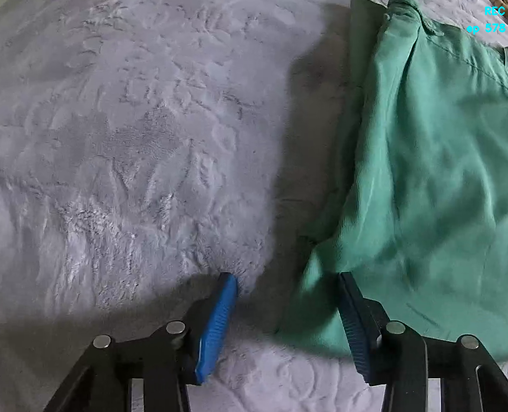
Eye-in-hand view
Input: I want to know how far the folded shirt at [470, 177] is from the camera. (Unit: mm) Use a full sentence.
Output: Relative to the camera, the folded shirt at [470, 177] sits at a depth of 123mm.
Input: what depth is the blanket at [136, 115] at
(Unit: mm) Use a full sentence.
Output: The blanket at [136, 115] sits 136mm from the camera.
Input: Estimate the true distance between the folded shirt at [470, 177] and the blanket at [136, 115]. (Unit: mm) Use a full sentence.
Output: The folded shirt at [470, 177] and the blanket at [136, 115] are 214mm apart.
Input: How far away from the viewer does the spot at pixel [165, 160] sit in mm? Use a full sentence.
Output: The z-distance from the camera to the spot at pixel [165, 160] is 131mm.
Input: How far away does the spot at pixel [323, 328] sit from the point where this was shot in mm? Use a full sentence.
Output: The distance between the camera and the spot at pixel [323, 328] comes out to 108mm.
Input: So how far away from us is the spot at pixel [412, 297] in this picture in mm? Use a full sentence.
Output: Looking through the camera, the spot at pixel [412, 297] is about 114mm away.
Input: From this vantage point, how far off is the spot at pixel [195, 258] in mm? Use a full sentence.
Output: The camera sees the spot at pixel [195, 258] at a depth of 121mm.
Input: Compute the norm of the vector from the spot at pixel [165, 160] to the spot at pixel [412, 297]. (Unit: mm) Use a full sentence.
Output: As the crow flies, the spot at pixel [165, 160] to the spot at pixel [412, 297] is 152mm.
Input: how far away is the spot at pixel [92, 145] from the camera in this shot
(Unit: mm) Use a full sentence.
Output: Relative to the camera, the spot at pixel [92, 145] sits at a depth of 132mm.
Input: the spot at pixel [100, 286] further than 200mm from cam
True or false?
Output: False
